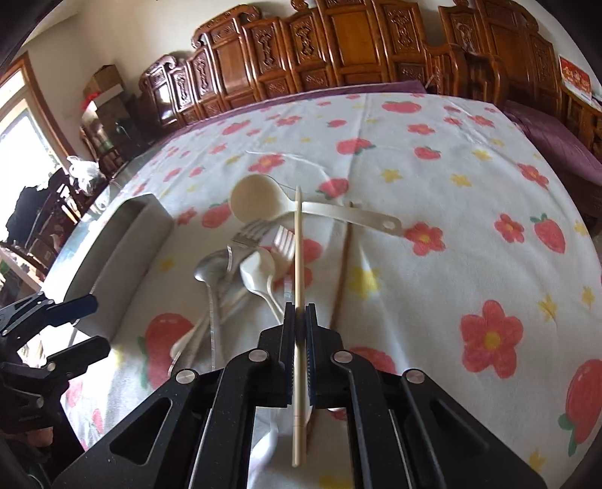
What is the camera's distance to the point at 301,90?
991 millimetres

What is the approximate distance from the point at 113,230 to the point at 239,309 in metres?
0.288

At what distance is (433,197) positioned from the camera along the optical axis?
0.636 ft

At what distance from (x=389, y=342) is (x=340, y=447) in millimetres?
75

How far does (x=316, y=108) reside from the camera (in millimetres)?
423

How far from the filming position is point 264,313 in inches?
6.73

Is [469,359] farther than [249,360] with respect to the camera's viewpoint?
Yes

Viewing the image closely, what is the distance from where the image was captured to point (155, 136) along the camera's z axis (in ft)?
4.931

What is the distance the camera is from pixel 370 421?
0.049 metres

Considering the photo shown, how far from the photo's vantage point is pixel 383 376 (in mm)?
72

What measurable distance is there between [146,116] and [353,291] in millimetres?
2180

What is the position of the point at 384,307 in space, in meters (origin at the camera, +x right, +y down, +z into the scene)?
(0.058, 0.037, 0.148)

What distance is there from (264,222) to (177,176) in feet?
1.039

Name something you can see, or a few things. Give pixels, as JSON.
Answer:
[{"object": "pale chopstick", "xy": [298, 263]}]

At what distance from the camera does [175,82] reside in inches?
44.52

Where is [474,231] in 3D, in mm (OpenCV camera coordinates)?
(152, -20, 159)
